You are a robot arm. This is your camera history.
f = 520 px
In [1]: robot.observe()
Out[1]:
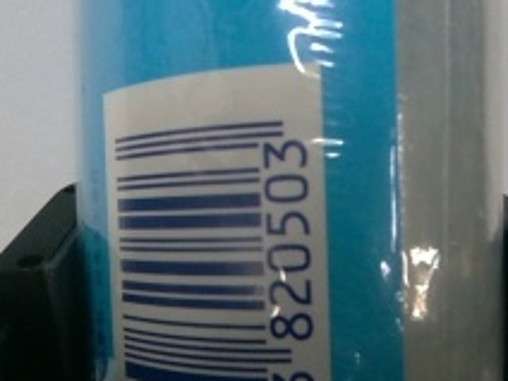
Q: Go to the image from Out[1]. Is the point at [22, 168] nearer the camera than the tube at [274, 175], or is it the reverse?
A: tube at [274, 175]
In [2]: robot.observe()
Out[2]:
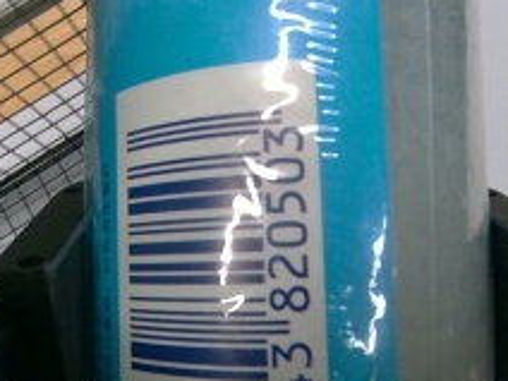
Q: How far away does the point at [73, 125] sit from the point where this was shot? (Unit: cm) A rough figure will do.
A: 29
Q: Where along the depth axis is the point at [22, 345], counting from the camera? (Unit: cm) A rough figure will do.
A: 8
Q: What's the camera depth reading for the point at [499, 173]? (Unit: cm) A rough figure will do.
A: 27
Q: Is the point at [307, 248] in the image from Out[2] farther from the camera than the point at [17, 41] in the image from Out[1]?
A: No
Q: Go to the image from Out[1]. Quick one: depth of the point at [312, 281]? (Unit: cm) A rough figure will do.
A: 6
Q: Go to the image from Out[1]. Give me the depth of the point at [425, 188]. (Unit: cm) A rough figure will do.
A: 7
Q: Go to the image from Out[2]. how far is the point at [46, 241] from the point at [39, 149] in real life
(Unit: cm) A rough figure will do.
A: 23
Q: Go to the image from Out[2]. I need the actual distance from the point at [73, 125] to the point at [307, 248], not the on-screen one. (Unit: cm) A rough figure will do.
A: 25
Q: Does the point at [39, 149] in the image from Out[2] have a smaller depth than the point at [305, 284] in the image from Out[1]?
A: No
